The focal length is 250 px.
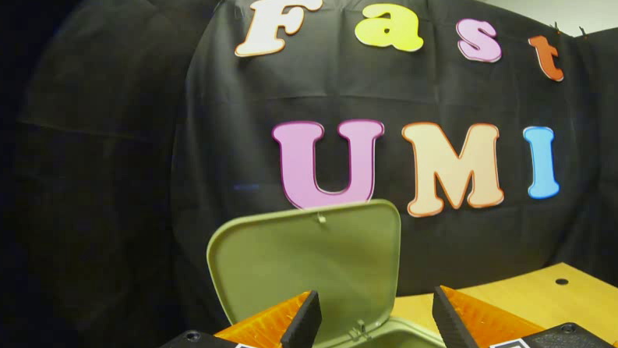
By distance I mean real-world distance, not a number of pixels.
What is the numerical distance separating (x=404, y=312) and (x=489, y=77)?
88.7cm

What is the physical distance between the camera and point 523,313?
1.246ft

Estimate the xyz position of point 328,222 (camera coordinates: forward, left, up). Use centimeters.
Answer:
(19.2, -1.4, -4.3)

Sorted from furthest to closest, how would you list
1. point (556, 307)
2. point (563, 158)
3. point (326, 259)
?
point (563, 158) > point (556, 307) > point (326, 259)

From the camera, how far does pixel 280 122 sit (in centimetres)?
66.9

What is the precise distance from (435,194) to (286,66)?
596 mm

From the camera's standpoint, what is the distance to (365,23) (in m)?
0.655

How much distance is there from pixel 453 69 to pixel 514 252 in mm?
722

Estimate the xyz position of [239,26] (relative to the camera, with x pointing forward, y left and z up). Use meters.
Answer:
(0.699, 0.278, 0.558)

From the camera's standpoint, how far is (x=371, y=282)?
22.1cm

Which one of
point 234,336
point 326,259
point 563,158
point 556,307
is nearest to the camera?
point 234,336

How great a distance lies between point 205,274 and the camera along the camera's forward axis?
718mm

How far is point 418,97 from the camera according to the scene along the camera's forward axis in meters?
0.627

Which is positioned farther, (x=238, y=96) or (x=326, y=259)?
(x=238, y=96)

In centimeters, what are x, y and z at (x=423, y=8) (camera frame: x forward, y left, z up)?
(64.2, -35.4, 68.6)

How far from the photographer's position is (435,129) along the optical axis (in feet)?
2.020

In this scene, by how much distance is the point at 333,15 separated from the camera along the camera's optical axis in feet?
2.183

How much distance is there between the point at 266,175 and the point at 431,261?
545 millimetres

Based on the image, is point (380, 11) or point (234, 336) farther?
point (380, 11)

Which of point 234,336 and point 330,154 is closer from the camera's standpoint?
point 234,336

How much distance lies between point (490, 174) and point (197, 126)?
90.1 centimetres

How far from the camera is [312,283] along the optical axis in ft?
0.638

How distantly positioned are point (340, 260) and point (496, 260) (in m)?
0.714
